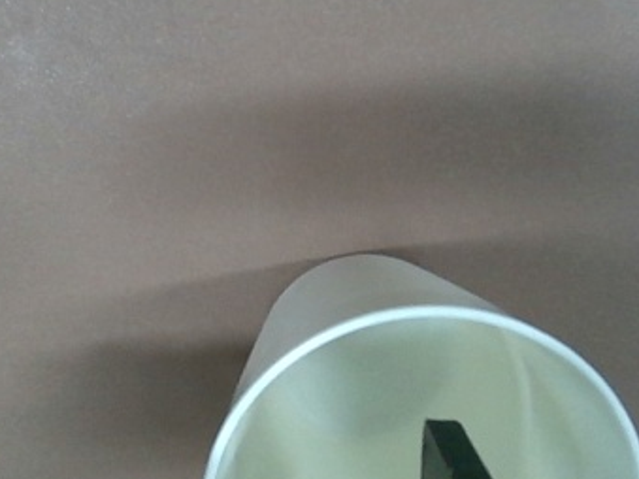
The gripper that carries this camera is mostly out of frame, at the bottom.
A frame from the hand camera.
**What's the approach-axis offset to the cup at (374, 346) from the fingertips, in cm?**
4.4 cm

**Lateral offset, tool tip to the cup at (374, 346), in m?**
Right 0.045 m

